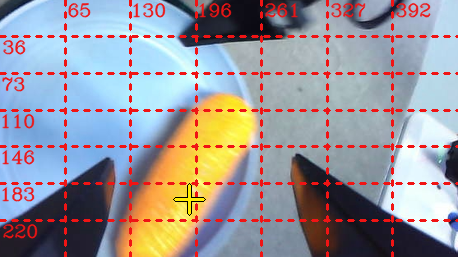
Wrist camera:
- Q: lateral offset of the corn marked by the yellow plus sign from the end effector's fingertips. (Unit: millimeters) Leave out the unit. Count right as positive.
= -11
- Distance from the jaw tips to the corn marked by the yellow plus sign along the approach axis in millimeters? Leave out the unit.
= 110
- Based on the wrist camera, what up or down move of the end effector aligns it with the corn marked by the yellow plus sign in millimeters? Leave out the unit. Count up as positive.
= -101
